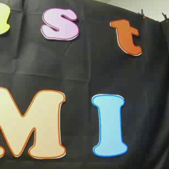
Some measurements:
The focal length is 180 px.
Query: Which of the spot at (124, 133) or the spot at (2, 161) is the shorter distance from the camera?
Result: The spot at (2, 161)
Query: What is the depth value of the spot at (131, 124)?
Result: About 73.7 cm
Query: The spot at (42, 90) and the spot at (63, 10): which is further from the camera?
Result: The spot at (63, 10)
Query: Does the spot at (49, 22) appear deeper in the image than the spot at (49, 120)?
Result: Yes
